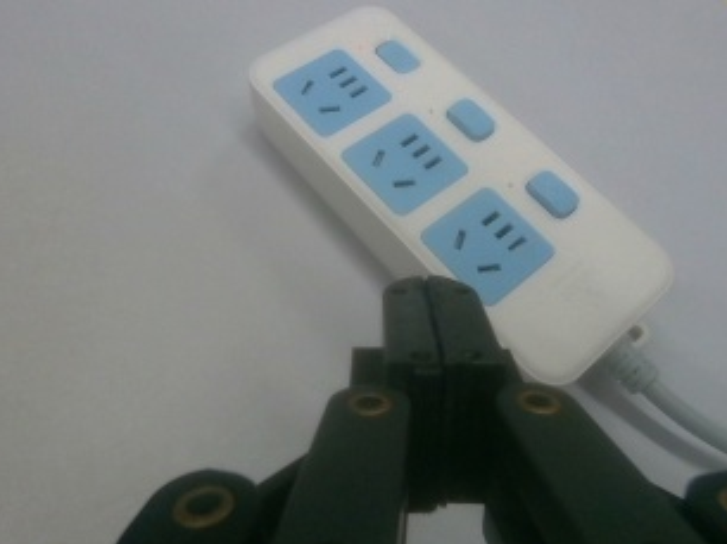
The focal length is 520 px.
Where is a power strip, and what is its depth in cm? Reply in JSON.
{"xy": [452, 191], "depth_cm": 18.0}
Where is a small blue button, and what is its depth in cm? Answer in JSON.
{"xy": [557, 195], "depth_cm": 17.9}
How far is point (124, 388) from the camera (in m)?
0.173
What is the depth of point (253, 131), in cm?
22.1
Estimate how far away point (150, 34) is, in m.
0.241
